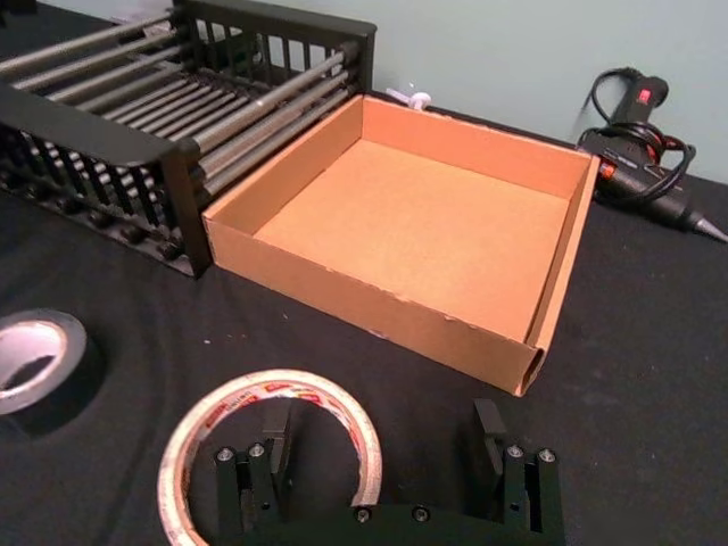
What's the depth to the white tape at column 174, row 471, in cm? It's roughly 18.4 centimetres from the lens.
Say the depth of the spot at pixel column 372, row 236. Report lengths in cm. Somewhere near 31.2 centimetres.
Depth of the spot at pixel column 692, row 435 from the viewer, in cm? Around 21.5 centimetres.
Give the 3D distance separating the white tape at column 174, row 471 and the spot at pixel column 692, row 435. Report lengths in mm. It comes to 239 millimetres.
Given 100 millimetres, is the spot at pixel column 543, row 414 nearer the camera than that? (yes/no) No.
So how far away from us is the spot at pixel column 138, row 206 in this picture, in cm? About 29.7 centimetres from the camera.
